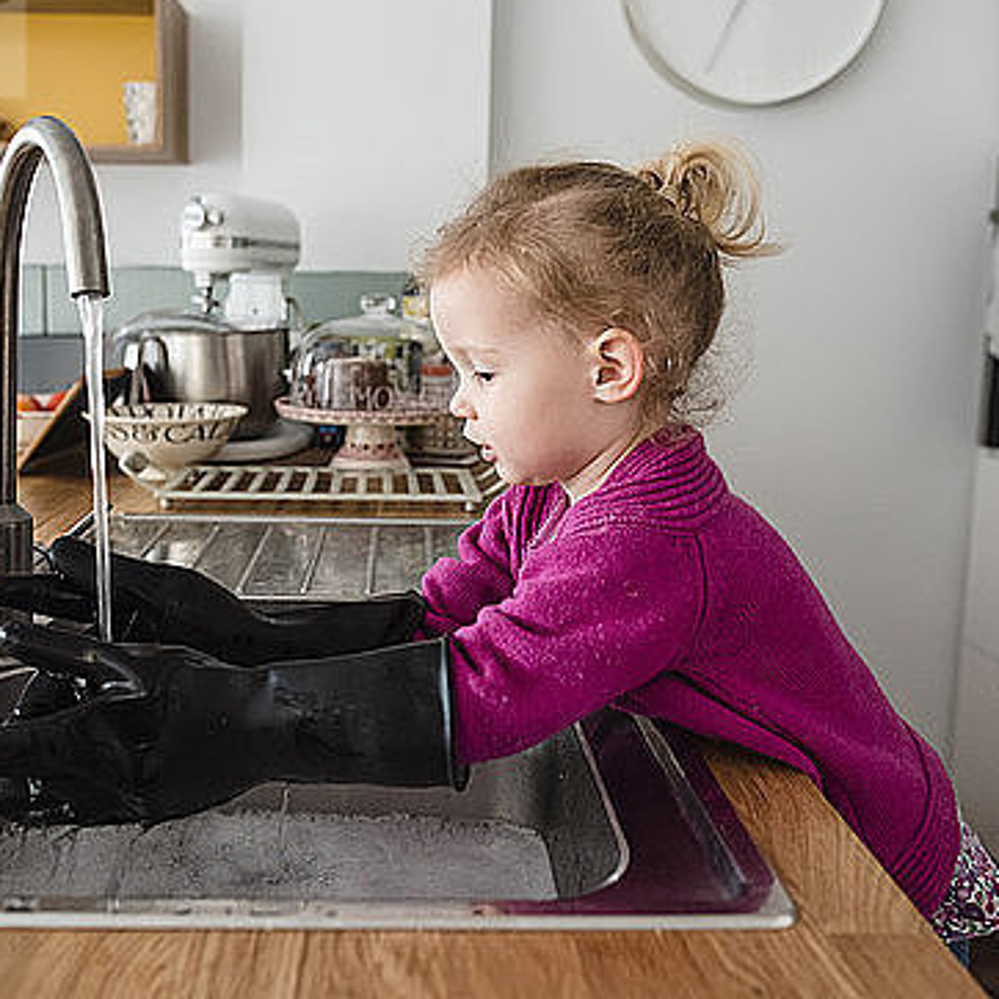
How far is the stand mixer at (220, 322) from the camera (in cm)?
211.9
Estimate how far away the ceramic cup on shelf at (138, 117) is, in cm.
254.7
